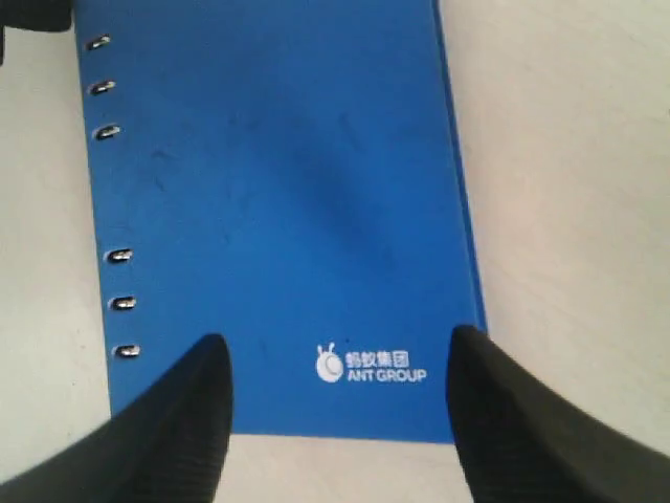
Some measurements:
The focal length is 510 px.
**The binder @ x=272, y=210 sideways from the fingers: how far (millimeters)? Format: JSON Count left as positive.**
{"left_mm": 19}

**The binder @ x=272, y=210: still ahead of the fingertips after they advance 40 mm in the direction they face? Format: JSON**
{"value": true}

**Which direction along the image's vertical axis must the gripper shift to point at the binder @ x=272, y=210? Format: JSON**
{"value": "up"}

